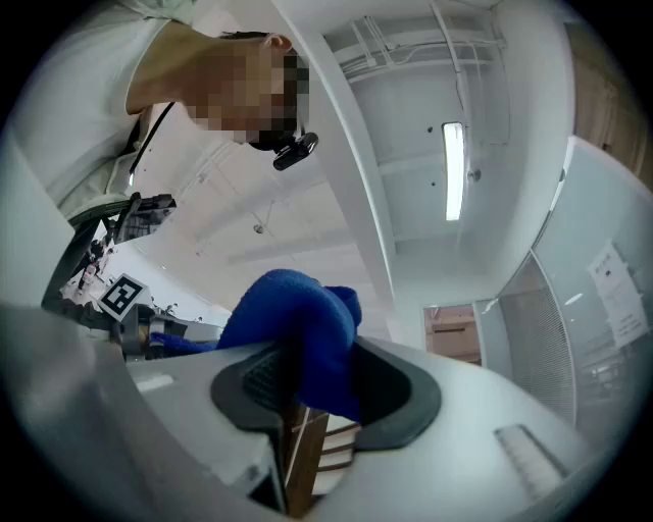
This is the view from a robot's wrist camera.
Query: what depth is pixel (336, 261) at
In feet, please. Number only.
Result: 13.0
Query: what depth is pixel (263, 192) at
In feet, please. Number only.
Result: 9.2
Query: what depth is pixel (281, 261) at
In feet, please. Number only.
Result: 14.5
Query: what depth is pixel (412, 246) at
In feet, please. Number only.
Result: 10.8
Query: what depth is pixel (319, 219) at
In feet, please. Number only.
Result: 10.3
